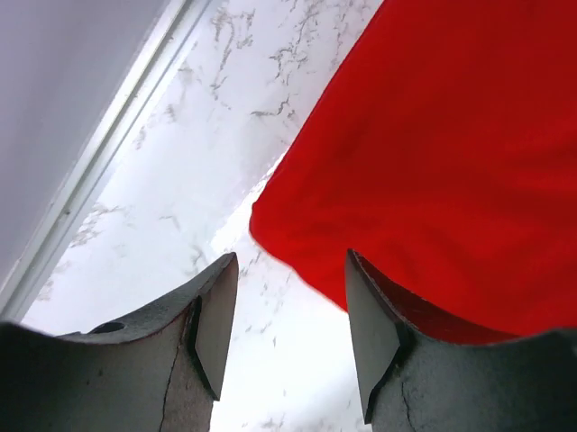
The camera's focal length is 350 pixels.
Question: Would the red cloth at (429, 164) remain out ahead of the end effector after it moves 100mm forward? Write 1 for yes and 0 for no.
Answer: 0

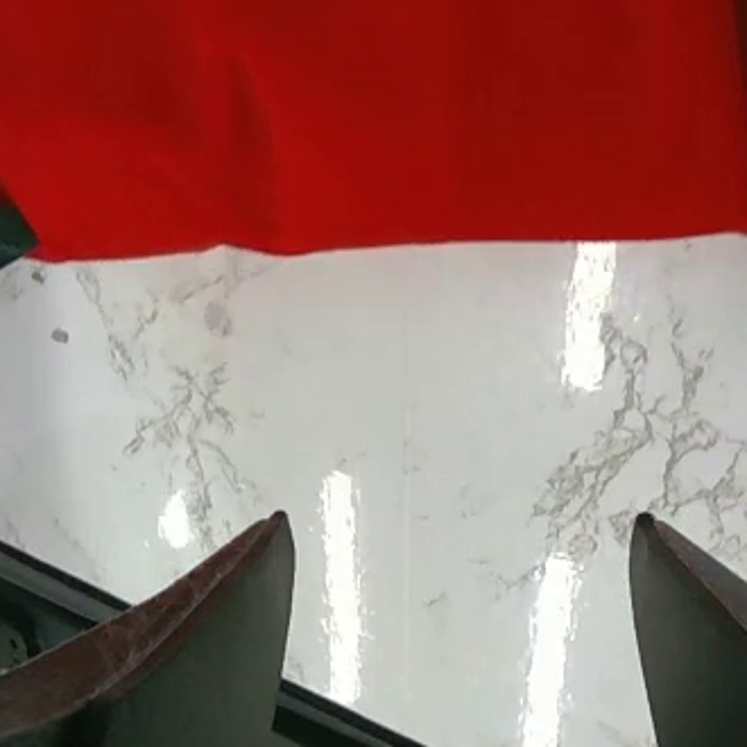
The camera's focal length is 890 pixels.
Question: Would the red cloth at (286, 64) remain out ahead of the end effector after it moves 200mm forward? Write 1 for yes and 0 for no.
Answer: 0

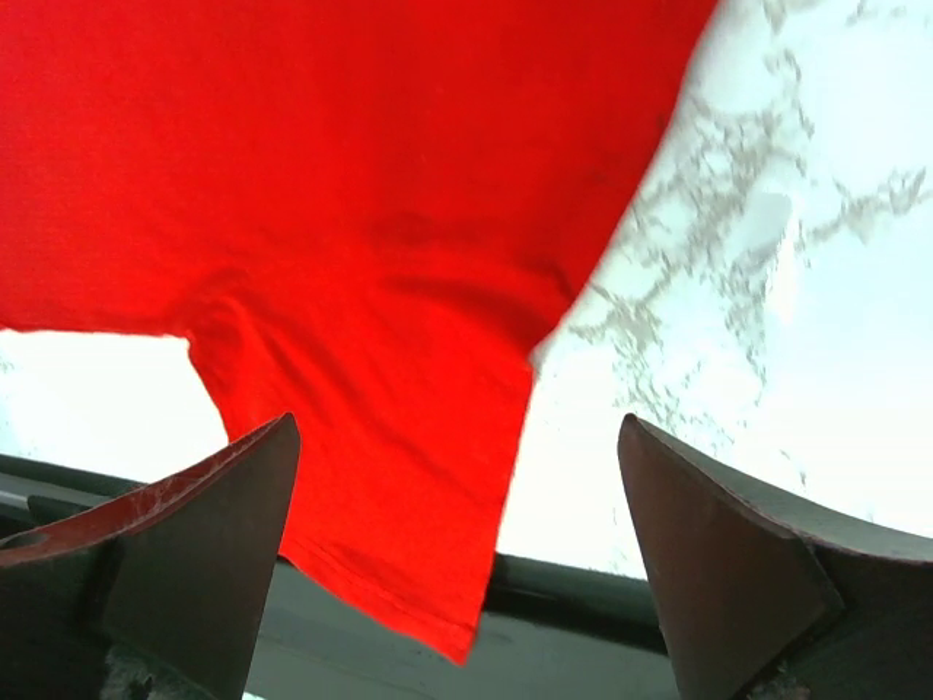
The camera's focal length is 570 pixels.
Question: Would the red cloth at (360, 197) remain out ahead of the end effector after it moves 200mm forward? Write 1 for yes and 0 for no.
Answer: 0

